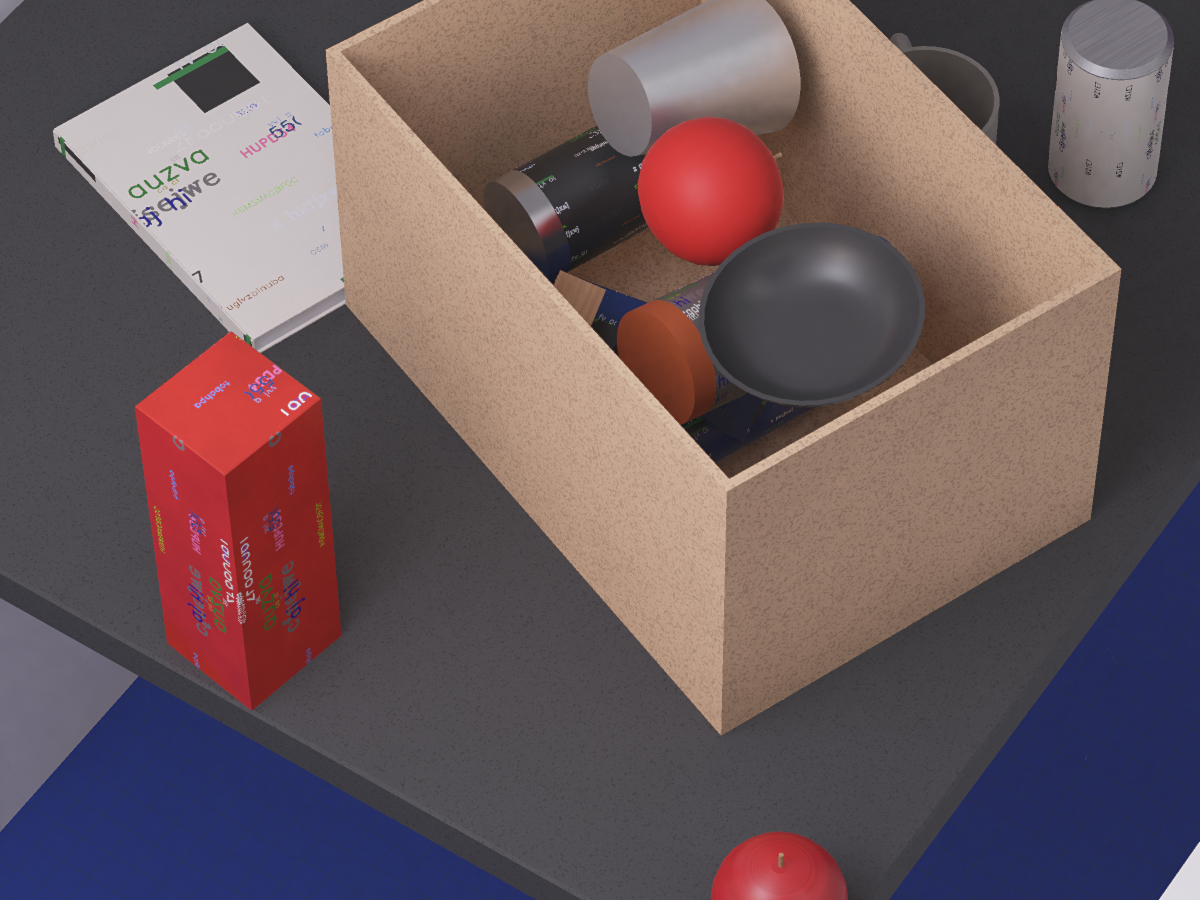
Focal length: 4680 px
**Question:** Of the two, the spot at pixel (982, 813) and the bowl at pixel (811, 314), which is closest to the camera? Answer in a sentence.
**Answer:** Comparing the spot at pixel (982, 813) and the bowl at pixel (811, 314), the smaller distance from the camera belongs to the bowl at pixel (811, 314).

**Question:** Could you figure out which of the spot at pixel (179, 37) and the box at pixel (240, 518) is farther away? Answer in a sentence.
**Answer:** Given the spot at pixel (179, 37) and the box at pixel (240, 518), the farther one from the lens is the spot at pixel (179, 37).

**Question:** Which is at a greater distance from the camera, the can at pixel (1110, 102) or the spot at pixel (47, 838)? Answer in a sentence.
**Answer:** Given the can at pixel (1110, 102) and the spot at pixel (47, 838), the farther one from the lens is the spot at pixel (47, 838).

**Question:** Tell me how far into the scene the cup at pixel (697, 75) sits, measured from the camera. Use meters. Answer in a sentence.
**Answer:** The depth at the cup at pixel (697, 75) is 2.63 m.

**Question:** How far do you reckon the spot at pixel (395, 270) is from the bowl at pixel (811, 314) in meters? Answer in a sentence.
**Answer:** The 3D distance between the spot at pixel (395, 270) and the bowl at pixel (811, 314) comes to 0.26 m.

**Question:** How far from the camera would you say the spot at pixel (693, 373) is in meters? Answer in a sentence.
**Answer:** The spot at pixel (693, 373) lies at roughly 2.54 m from the camera.

**Question:** Is the spot at pixel (395, 270) at less than 5.4 m from the camera? (yes/no)
**Answer:** Yes.

